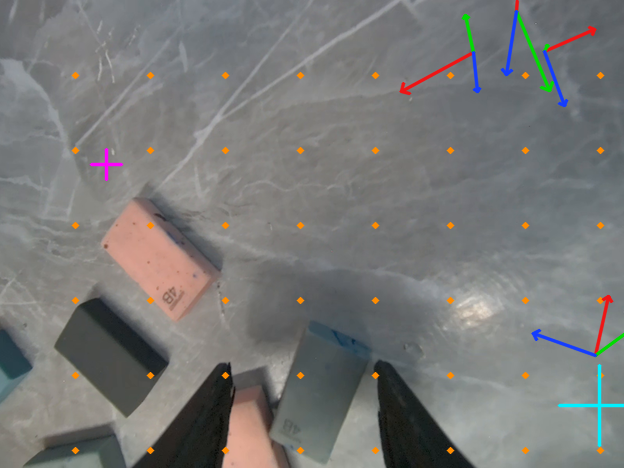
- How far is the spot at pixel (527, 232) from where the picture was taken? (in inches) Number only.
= 3.8
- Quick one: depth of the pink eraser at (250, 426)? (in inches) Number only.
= 4.2
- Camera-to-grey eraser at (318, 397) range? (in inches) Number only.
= 4.0
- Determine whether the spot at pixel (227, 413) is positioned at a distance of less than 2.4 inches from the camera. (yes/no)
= no
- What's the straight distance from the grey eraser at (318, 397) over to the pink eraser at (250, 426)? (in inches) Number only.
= 1.2
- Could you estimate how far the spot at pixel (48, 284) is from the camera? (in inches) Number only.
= 4.8
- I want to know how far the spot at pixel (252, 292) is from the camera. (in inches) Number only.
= 4.4
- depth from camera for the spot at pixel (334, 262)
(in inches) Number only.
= 4.1
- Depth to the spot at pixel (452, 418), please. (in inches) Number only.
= 4.2
